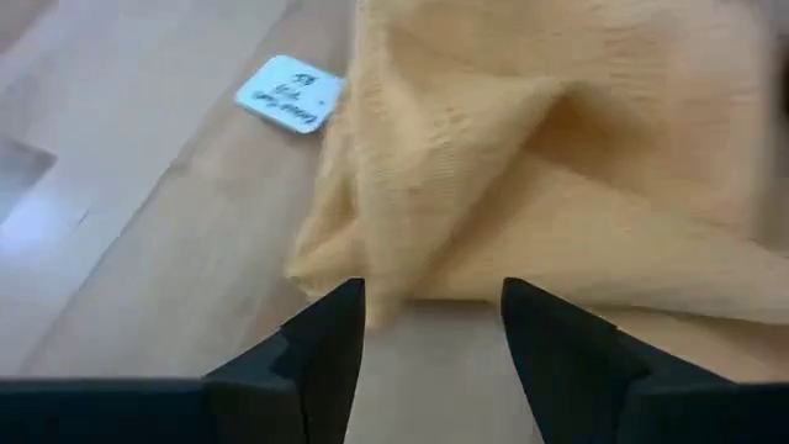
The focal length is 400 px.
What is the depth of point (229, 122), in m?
0.19
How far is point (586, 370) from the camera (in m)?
0.07
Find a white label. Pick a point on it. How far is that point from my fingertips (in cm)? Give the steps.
Where the fingertips would meet: at (434, 295), depth: about 11.0 cm
White label: at (289, 93), depth: about 19.0 cm
Ahead = object depth - fingertip depth = 19.0 - 11.0 = 8.0 cm
Right of the fingertips: about -6.2 cm
Down from the fingertips: about -8.2 cm
Total distance = sqrt(ahead^2 + right^2 + down^2) = sqrt(8.0^2 + (-6.2)^2 + (-8.2)^2) = 13.0 cm
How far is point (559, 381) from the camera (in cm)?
7.6
